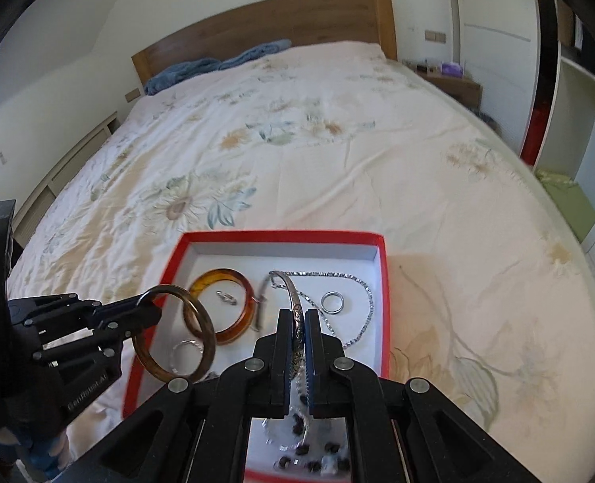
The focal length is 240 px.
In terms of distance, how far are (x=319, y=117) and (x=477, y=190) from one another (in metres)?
0.344

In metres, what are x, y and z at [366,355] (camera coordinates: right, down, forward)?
(0.055, 0.091, 0.176)

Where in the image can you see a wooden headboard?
(252, 33)

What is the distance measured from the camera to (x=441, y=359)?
15.0 cm

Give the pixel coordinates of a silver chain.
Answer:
(371,305)

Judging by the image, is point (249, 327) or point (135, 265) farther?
point (135, 265)

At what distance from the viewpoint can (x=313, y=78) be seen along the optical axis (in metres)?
0.752

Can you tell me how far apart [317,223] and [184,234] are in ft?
0.476

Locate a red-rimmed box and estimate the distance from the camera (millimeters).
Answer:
[383, 285], 178 millimeters

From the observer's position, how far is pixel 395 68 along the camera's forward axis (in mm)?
829

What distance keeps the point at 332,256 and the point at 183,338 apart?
16.8 centimetres

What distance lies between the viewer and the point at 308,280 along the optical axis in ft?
0.748

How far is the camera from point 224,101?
716 mm

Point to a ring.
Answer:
[331, 301]

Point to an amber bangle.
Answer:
(200, 285)

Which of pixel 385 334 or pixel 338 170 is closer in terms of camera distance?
pixel 385 334

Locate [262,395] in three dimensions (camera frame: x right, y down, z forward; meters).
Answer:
(-0.011, 0.047, 0.064)

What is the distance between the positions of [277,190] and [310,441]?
0.915 ft

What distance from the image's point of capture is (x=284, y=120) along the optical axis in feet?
1.574

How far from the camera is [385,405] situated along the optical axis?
0.053 meters

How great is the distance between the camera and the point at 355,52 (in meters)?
0.929
